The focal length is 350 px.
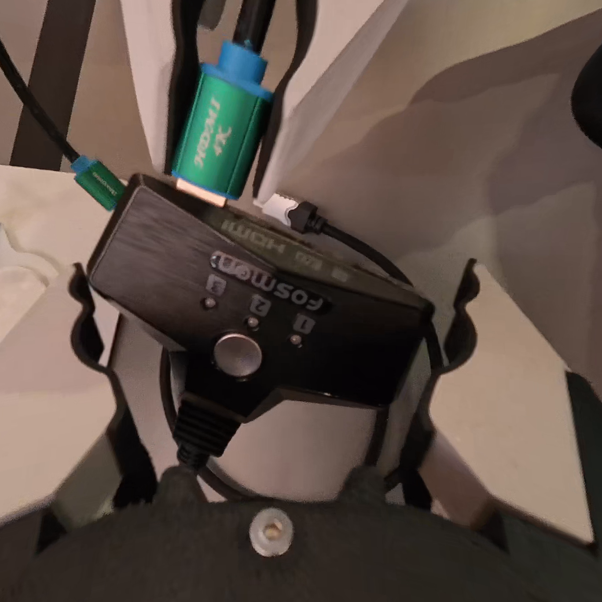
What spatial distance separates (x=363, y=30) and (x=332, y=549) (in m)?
0.096

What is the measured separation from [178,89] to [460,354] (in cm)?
9.6

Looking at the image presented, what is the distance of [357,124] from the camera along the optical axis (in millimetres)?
272

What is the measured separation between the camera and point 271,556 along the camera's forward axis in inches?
1.95

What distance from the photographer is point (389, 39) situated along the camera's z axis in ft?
0.917

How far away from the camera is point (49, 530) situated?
2.13 inches

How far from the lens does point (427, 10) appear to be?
28.1 centimetres

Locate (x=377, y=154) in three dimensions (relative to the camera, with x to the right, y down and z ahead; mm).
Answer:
(56, -112, 268)

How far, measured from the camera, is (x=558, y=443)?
0.227 feet

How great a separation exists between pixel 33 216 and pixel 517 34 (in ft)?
1.330

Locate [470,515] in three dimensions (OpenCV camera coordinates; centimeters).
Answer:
(2.8, 3.6, 6.4)

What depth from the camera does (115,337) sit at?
0.257 meters

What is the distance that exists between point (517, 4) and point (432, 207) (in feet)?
0.588

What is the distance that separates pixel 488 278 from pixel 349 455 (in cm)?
17.0

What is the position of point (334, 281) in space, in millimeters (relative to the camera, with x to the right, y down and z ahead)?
(8, -6, 95)

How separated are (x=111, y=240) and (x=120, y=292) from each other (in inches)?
0.58

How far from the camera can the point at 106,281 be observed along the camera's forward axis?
94mm

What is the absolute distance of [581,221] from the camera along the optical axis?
0.257 m
